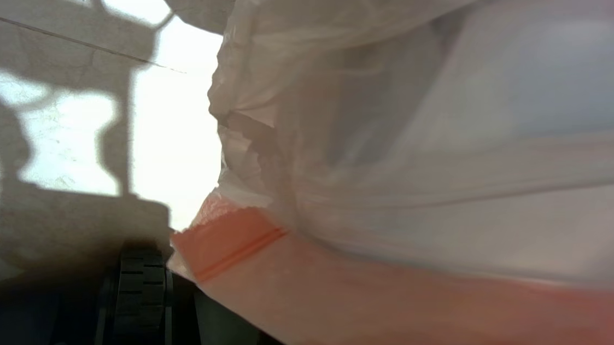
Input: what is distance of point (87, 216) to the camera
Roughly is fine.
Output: 43 cm
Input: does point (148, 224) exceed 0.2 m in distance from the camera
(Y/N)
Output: Y
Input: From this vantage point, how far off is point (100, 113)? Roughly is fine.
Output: 35 cm
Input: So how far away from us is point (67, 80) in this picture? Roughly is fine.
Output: 32 cm
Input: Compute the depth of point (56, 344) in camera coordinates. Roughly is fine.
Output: 39 cm
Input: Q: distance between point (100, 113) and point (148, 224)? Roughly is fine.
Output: 17 cm
